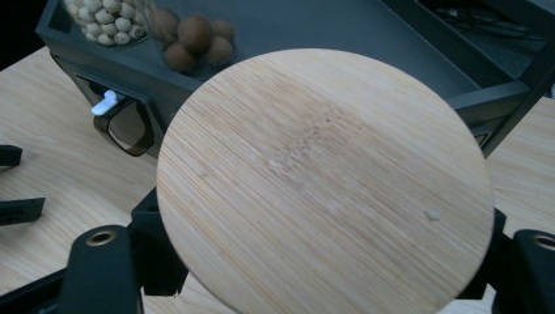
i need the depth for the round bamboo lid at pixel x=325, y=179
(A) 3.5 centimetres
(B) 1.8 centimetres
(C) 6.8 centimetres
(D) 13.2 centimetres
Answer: C
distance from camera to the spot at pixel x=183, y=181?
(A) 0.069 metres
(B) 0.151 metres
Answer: A
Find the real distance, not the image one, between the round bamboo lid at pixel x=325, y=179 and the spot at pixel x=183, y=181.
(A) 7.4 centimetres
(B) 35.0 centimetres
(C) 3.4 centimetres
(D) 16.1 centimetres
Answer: C
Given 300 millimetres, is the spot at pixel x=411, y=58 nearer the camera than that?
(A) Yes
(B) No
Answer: A
